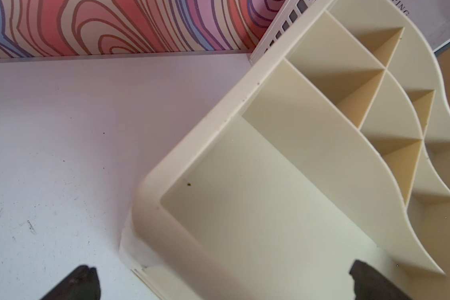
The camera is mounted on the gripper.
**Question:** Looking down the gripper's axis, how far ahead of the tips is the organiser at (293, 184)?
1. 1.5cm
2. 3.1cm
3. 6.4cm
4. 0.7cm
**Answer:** 3. 6.4cm

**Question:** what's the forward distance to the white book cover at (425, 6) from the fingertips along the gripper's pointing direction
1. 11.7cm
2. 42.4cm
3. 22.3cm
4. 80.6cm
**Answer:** 3. 22.3cm

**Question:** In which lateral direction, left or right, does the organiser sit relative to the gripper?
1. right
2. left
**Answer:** 1. right

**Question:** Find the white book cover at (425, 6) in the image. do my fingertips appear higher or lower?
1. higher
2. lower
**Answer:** 2. lower

